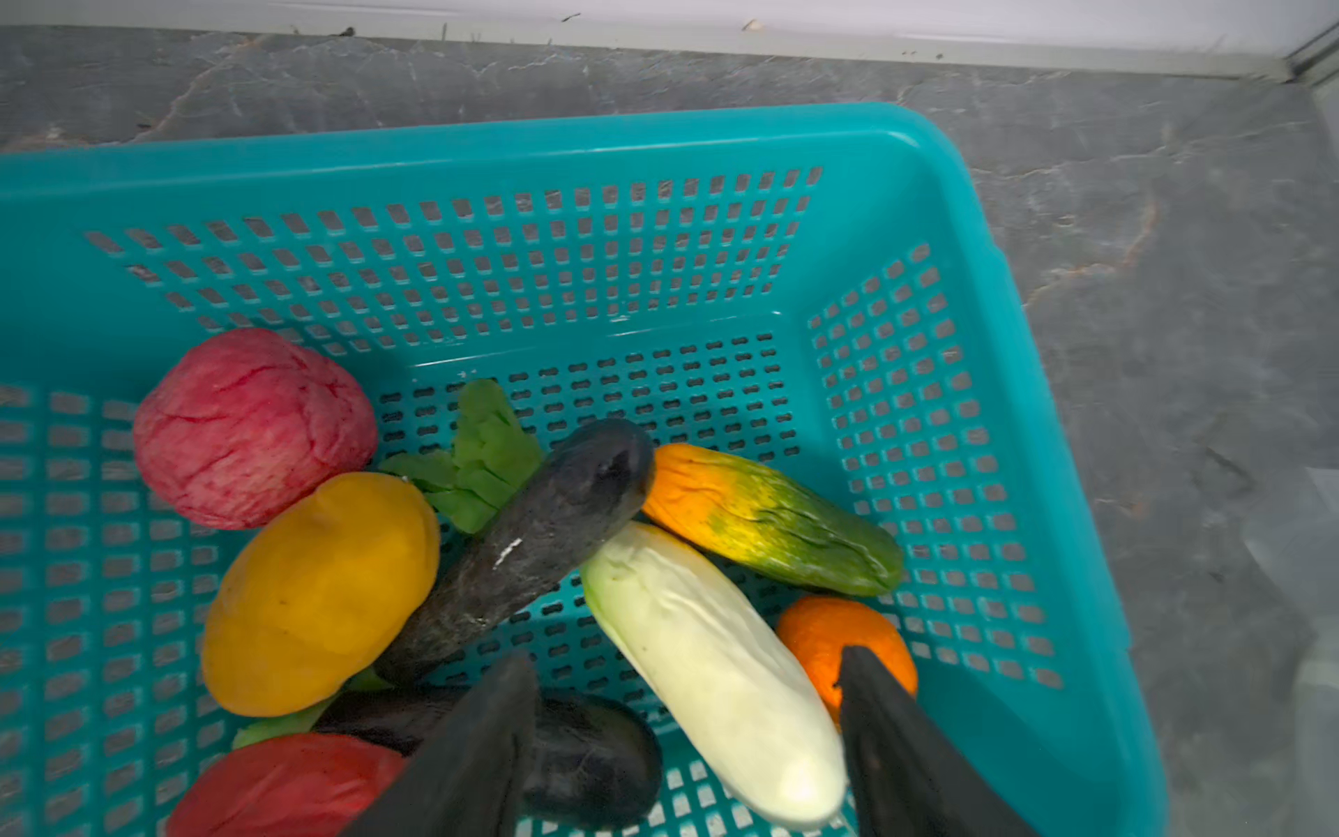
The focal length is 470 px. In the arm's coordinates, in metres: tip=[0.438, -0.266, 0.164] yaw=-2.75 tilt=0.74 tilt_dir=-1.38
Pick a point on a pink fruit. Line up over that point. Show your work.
Pink fruit: pixel (253, 423)
Going straight down, the gripper lands at: (630, 615)
Gap right in the picture ~ -0.134 m
Gap up in the picture ~ 0.064 m
Picture right, in the arm's axes = (cos(yaw), sin(yaw)) = (cos(-2.75), sin(-2.75)) = (-0.924, -0.382)
Picture up, in the arm's axes = (-sin(yaw), cos(yaw)) = (0.382, -0.924)
Move = gap right * picture right + gap up * picture up = -0.134 * (-0.924, -0.382) + 0.064 * (0.382, -0.924) = (0.148, -0.008) m
New position = tip + move = (0.438, -0.266) + (0.148, -0.008) = (0.586, -0.274) m
Length of the move = sqrt(0.148**2 + (-0.008)**2) = 0.148 m
Already lined up (within 0.02 m)? 0.148 >= 0.02, so no
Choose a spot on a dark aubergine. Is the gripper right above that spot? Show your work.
Dark aubergine: pixel (583, 495)
Going straight down, the gripper lands at: (630, 615)
Gap right in the picture ~ -0.021 m
Gap up in the picture ~ 0.042 m
Picture right, in the arm's axes = (cos(yaw), sin(yaw)) = (cos(-2.75), sin(-2.75)) = (-0.924, -0.382)
Picture up, in the arm's axes = (-sin(yaw), cos(yaw)) = (0.382, -0.924)
Move = gap right * picture right + gap up * picture up = -0.021 * (-0.924, -0.382) + 0.042 * (0.382, -0.924) = (0.035, -0.031) m
New position = tip + move = (0.438, -0.266) + (0.035, -0.031) = (0.473, -0.297) m
Length of the move = sqrt(0.035**2 + (-0.031)**2) = 0.047 m
Lined up (within 0.02 m)? 0.047 >= 0.02, so no
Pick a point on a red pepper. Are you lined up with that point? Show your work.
Red pepper: pixel (290, 786)
Going straight down, the gripper lands at: (630, 615)
Gap right in the picture ~ -0.108 m
Gap up in the picture ~ -0.043 m
Picture right, in the arm's axes = (cos(yaw), sin(yaw)) = (cos(-2.75), sin(-2.75)) = (-0.924, -0.382)
Picture up, in the arm's axes = (-sin(yaw), cos(yaw)) = (0.382, -0.924)
Move = gap right * picture right + gap up * picture up = -0.108 * (-0.924, -0.382) + (-0.043) * (0.382, -0.924) = (0.083, 0.081) m
New position = tip + move = (0.438, -0.266) + (0.083, 0.081) = (0.521, -0.185) m
Length of the move = sqrt(0.083**2 + 0.081**2) = 0.116 m
Lined up (within 0.02 m)? 0.116 >= 0.02, so no
